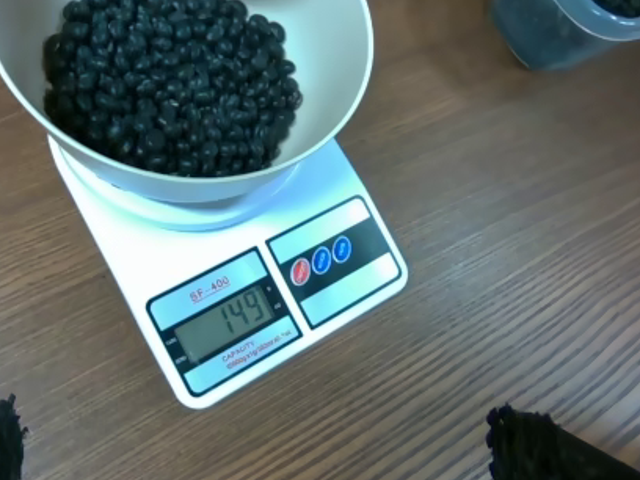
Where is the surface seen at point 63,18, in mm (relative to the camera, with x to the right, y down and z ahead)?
(-130, -113, 248)

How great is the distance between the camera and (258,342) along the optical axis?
0.874 ft

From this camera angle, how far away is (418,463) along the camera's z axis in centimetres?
29.2

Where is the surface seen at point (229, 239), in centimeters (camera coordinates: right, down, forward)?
(-4.9, 0.0, 27.2)

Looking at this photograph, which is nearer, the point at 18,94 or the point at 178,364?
the point at 18,94

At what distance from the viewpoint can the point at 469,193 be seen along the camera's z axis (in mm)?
361

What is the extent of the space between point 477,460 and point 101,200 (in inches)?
10.19

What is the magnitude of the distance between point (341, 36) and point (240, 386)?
18.4 centimetres

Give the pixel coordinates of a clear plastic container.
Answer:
(607,8)

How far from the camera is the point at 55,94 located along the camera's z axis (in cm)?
23.5

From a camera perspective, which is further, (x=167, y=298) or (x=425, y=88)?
(x=425, y=88)

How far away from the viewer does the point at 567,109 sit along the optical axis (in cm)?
41.6

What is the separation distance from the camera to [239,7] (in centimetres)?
28.8

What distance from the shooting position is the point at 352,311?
11.42 inches

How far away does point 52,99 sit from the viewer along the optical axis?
23.3 cm

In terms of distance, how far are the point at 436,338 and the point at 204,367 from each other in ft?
0.479

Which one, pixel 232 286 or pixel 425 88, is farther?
pixel 425 88

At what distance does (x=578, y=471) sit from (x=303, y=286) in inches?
8.29
